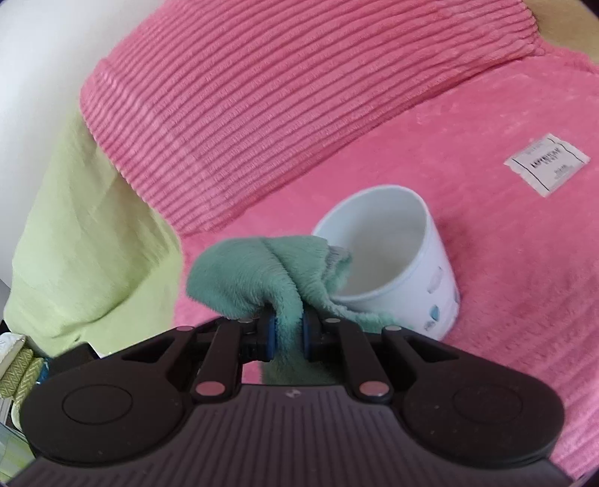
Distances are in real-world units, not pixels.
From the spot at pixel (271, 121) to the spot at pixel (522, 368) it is 42.9 centimeters.
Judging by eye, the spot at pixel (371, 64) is 34.5 centimeters from the camera.
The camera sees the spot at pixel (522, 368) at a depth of 12.2 centimeters.
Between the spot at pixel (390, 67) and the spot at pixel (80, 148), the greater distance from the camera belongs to the spot at pixel (80, 148).
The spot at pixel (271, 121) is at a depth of 40.0 centimeters.
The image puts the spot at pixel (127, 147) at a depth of 42.1 centimeters.
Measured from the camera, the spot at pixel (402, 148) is 33.8 centimeters away.
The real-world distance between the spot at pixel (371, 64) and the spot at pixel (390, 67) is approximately 3.1 centimeters.
